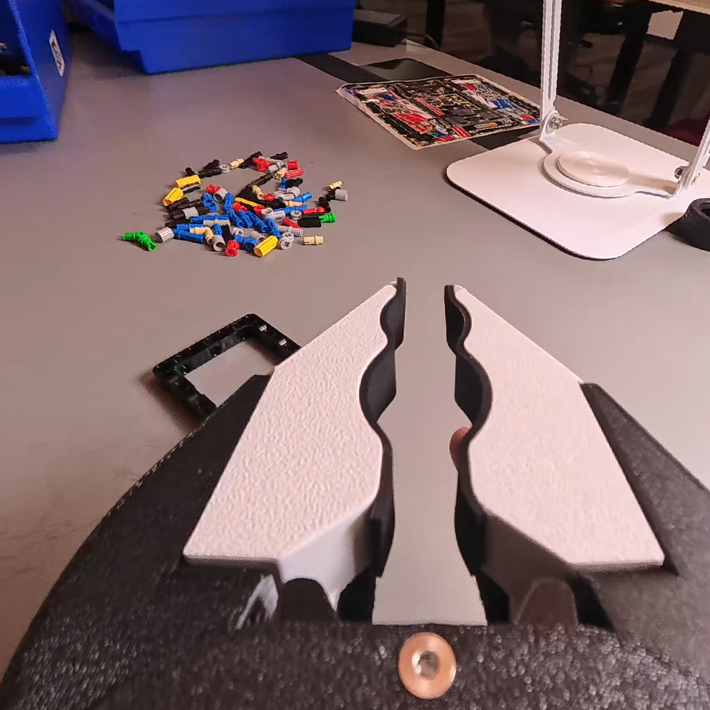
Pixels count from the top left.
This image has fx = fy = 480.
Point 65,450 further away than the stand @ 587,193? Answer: No
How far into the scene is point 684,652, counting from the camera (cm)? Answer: 5.0 cm
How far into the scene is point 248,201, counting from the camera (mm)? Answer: 351 mm
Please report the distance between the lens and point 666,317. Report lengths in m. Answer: 0.264 m
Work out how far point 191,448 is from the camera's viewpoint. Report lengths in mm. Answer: 86 mm
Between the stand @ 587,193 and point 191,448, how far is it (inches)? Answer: 15.0 in
